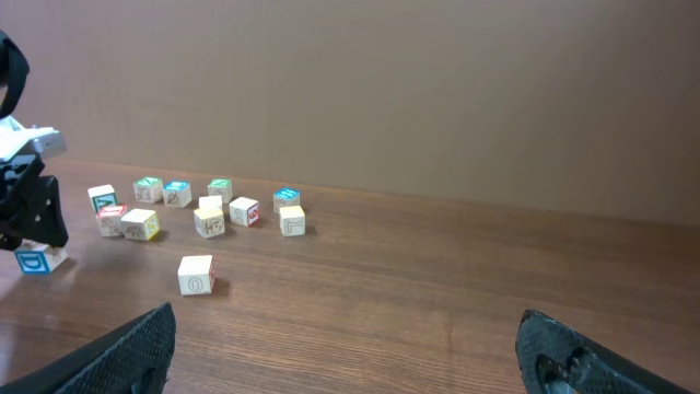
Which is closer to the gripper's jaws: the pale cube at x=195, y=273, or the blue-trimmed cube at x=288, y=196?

the pale cube

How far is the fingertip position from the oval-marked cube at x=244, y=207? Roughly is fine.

42 centimetres

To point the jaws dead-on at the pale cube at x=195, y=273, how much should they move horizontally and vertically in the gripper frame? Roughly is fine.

left: 16 centimetres, down: 15 centimetres

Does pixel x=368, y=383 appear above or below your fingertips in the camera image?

below

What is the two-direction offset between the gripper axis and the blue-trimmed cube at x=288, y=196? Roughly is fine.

left: 9 centimetres, down: 15 centimetres

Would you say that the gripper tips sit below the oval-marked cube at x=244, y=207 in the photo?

yes

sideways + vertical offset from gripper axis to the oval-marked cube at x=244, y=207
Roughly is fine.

left: 15 centimetres, down: 15 centimetres

